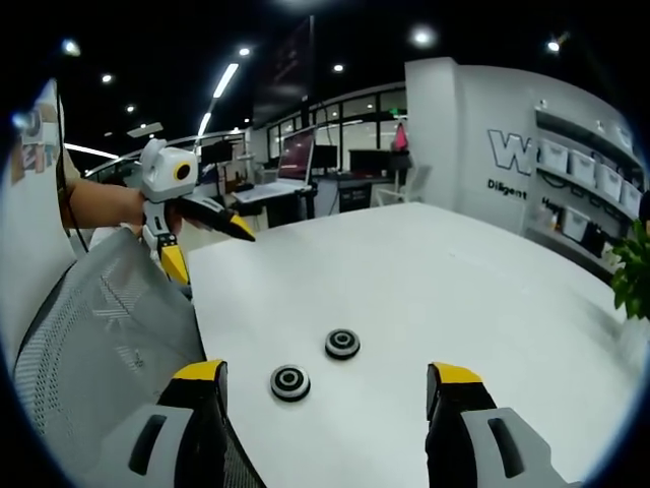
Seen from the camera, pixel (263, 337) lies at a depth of 0.27 metres.
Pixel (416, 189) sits 1.99 metres from the camera.
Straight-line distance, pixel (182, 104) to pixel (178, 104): 0.09 metres.
